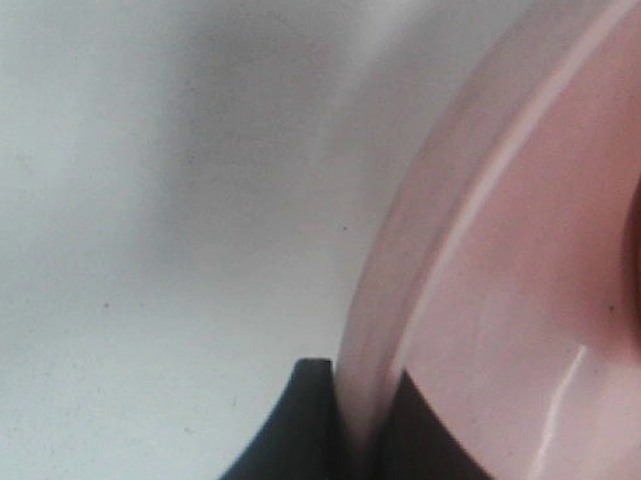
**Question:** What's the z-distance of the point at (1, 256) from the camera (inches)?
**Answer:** Approximately 6.4 in

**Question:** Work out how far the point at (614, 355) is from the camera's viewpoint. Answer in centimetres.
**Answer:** Approximately 13.0 cm

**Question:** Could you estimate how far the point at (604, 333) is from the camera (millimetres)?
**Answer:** Approximately 128 mm

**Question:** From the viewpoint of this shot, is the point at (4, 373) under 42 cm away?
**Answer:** Yes

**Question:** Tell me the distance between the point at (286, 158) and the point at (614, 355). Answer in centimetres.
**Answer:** Approximately 10.0 cm

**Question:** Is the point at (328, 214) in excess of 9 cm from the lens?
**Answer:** Yes

